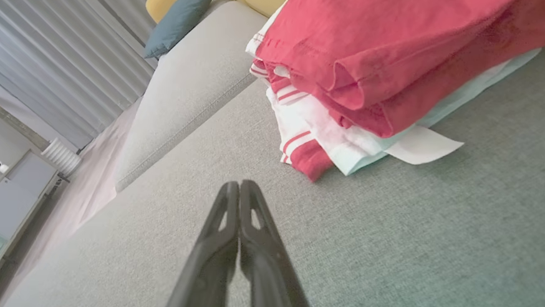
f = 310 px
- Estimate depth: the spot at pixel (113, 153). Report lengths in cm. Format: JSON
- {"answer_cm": 249}
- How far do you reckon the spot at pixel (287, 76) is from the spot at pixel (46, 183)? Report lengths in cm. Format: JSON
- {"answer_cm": 323}
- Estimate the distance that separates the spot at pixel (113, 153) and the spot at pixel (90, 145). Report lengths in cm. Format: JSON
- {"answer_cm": 140}
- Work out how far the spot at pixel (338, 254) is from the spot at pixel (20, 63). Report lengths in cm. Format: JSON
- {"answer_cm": 437}
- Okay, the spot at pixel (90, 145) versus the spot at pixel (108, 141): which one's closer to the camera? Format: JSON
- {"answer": "spot at pixel (108, 141)"}
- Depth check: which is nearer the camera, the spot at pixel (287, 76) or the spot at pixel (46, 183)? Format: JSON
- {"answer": "spot at pixel (287, 76)"}
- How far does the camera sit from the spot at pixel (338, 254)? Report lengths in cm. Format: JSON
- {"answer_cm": 17}
